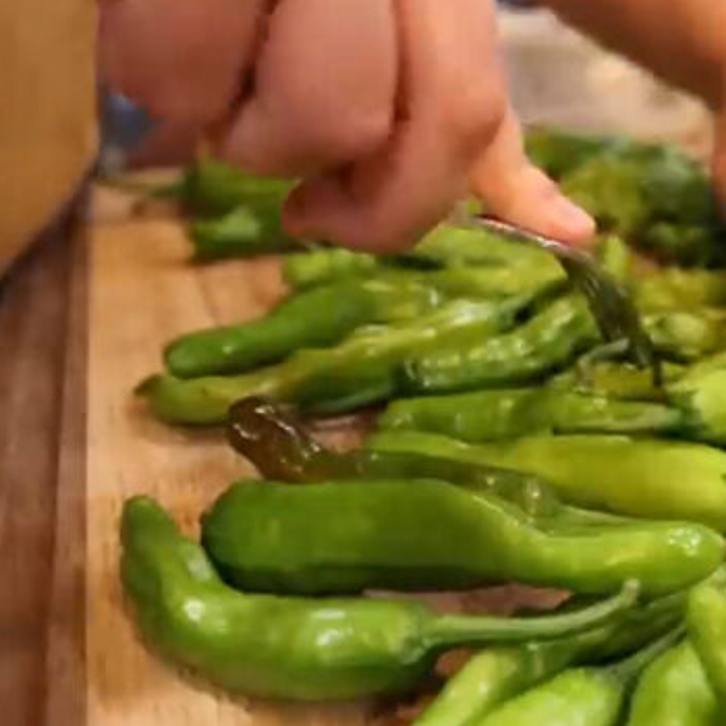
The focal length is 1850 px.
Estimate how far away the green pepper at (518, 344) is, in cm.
41.8
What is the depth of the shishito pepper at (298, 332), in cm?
44.6
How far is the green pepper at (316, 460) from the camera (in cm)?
35.0
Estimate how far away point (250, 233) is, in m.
0.544
